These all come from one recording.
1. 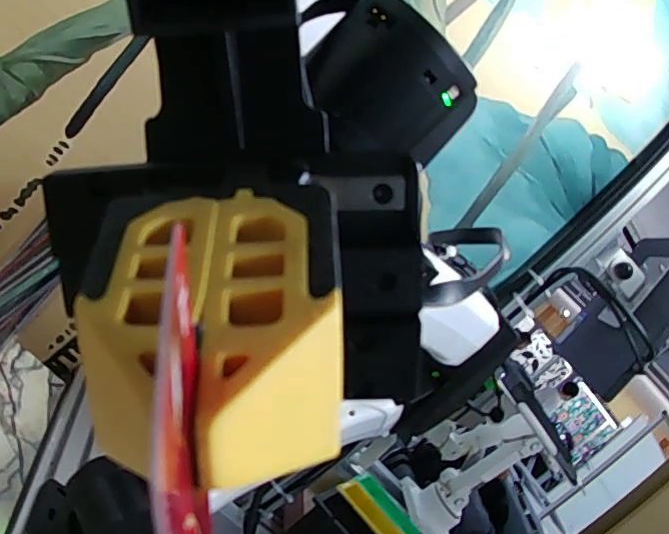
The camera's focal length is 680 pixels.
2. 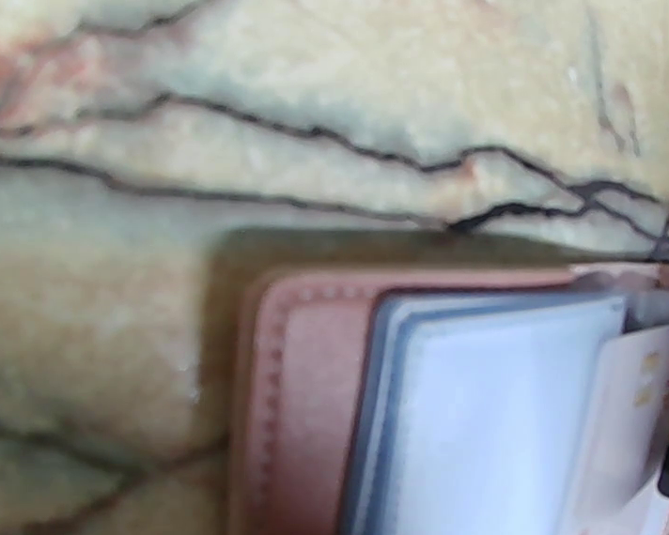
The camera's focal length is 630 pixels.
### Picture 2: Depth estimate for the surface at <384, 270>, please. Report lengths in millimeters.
around 77 millimeters

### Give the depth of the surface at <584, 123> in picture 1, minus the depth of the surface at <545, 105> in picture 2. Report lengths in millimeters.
652 millimeters

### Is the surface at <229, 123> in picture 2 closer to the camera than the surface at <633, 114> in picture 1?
yes

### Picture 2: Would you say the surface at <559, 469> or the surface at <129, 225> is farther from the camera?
the surface at <559, 469>

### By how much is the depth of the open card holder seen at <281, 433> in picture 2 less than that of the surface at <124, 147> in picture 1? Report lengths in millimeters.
611 millimeters

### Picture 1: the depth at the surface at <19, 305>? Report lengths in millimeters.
around 606 millimeters

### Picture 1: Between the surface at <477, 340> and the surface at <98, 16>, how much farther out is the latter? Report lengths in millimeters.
around 135 millimeters

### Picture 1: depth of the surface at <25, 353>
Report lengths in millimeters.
around 673 millimeters

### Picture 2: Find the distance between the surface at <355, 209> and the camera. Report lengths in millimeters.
around 80 millimeters

